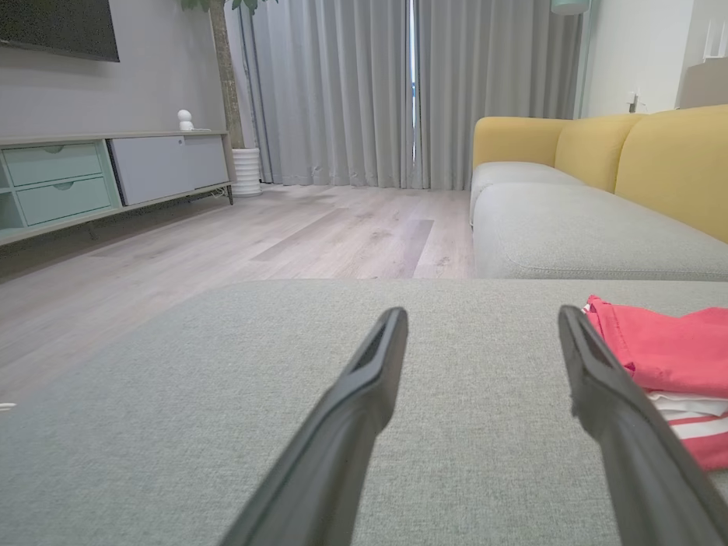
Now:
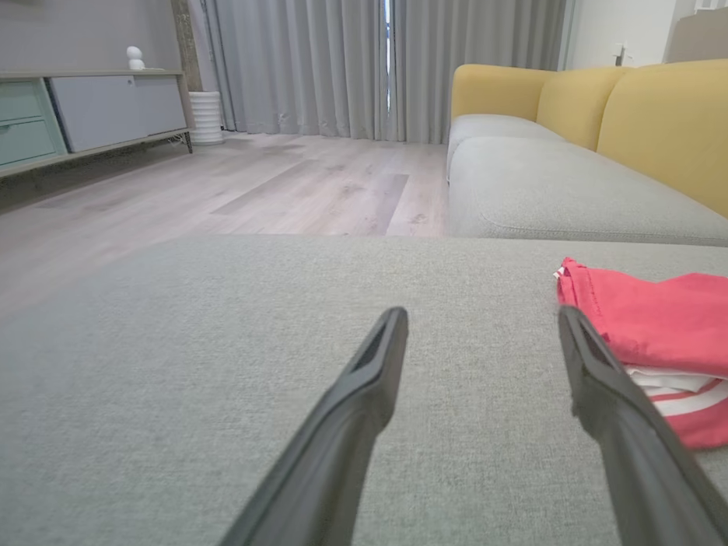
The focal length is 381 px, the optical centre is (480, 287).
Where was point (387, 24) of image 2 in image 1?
[413, 83]
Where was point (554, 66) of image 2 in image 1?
[569, 115]
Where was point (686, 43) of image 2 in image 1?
[697, 89]
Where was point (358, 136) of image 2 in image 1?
[385, 185]
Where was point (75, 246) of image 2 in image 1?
[127, 291]
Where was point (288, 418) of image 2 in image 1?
hidden
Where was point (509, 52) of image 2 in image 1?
[527, 104]
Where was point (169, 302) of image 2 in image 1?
[237, 339]
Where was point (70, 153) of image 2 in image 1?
[124, 206]
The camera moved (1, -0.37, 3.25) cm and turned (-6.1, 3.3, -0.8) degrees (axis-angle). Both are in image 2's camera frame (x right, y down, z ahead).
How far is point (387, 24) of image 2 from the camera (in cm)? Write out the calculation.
Same point in image 1: (413, 83)
Lens distortion: small
Corrected for the turn = (413, 83) rotated by (6.1, -3.3, 0.8) degrees = (388, 23)
Parallax in x = 388 - 387 = 1 px, too small to triangulate
Estimated depth: about 309.7 cm
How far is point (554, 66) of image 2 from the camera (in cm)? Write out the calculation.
Same point in image 1: (569, 115)
Lens distortion: small
Corrected for the turn = (569, 115) rotated by (6.1, -3.3, 0.8) degrees = (553, 67)
Parallax in x = 553 - 554 = -1 px, too small to triangulate
Estimated depth: about 332.4 cm
